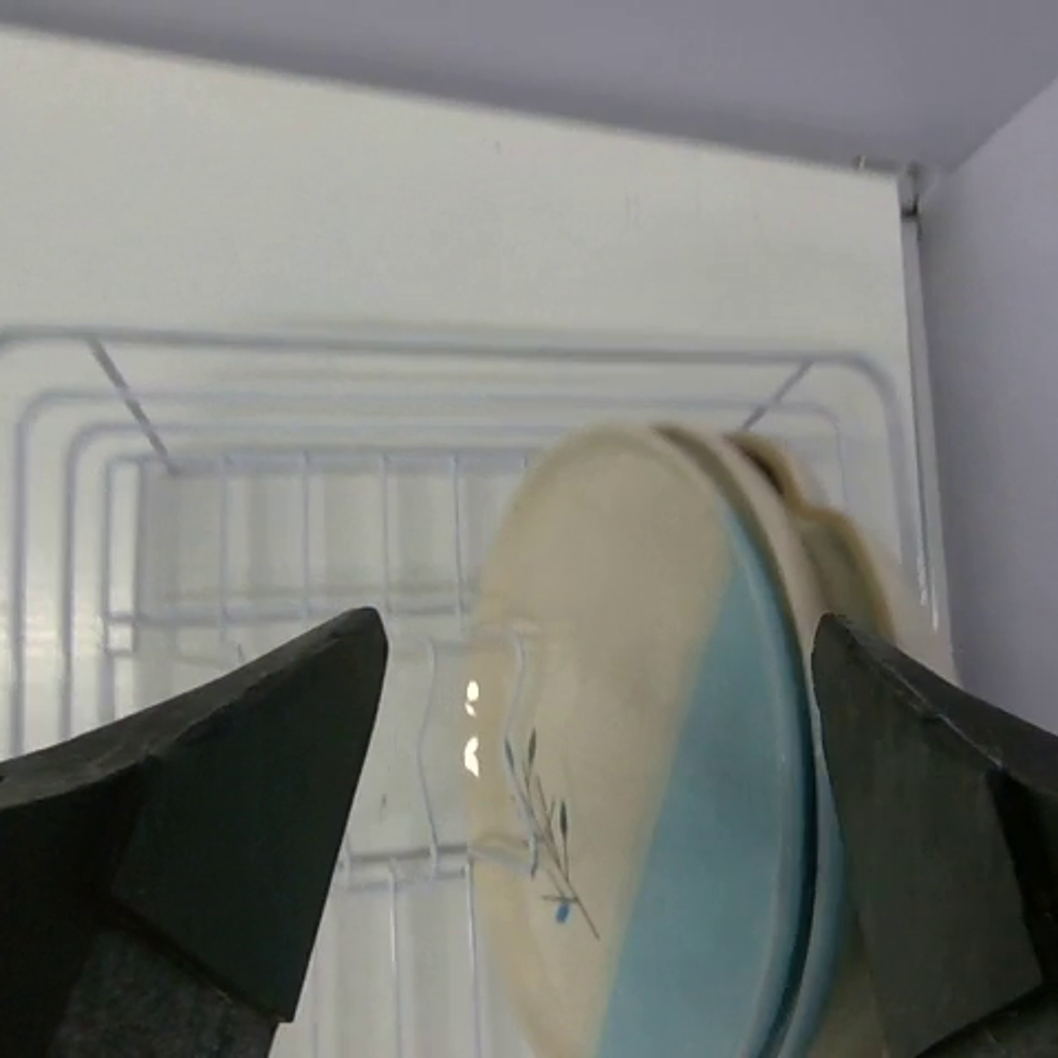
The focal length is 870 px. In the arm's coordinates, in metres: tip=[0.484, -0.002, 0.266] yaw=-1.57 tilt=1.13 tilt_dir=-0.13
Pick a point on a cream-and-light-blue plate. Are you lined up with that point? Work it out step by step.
Cream-and-light-blue plate: pixel (649, 750)
Where the gripper would land if it went straight down: (478, 692)
Offset right in the picture: about 0.037 m
Offset up in the picture: about -0.022 m
Picture right, in the arm's axes = (cos(yaw), sin(yaw)) = (cos(-1.57), sin(-1.57)) = (0.001, -1.000)
Picture up, in the arm's axes = (-sin(yaw), cos(yaw)) = (1.000, 0.001)
Move = offset right * picture right + offset up * picture up = 0.037 * (0.001, -1.000) + (-0.022) * (1.000, 0.001) = (-0.022, -0.037) m
Goal = tip + move = (0.484, -0.002) + (-0.022, -0.037) = (0.462, -0.039) m
Length of the move = sqrt((-0.022)^2 + (-0.037)^2) = 0.043 m
Lined up (within 0.02 m)? 0.043 >= 0.02, so no
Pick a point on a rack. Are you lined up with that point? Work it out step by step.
Rack: pixel (170, 497)
Where the gripper would land if it went straight down: (478, 692)
Offset right in the picture: about -0.126 m
Offset up in the picture: about 0.076 m
Picture right, in the arm's axes = (cos(yaw), sin(yaw)) = (cos(-1.57), sin(-1.57)) = (0.001, -1.000)
Picture up, in the arm's axes = (-sin(yaw), cos(yaw)) = (1.000, 0.001)
Move = offset right * picture right + offset up * picture up = -0.126 * (0.001, -1.000) + 0.076 * (1.000, 0.001) = (0.076, 0.126) m
Goal = tip + move = (0.484, -0.002) + (0.076, 0.126) = (0.560, 0.124) m
Length of the move = sqrt(0.076^2 + 0.126^2) = 0.147 m
Lined up (within 0.02 m)? 0.147 >= 0.02, so no
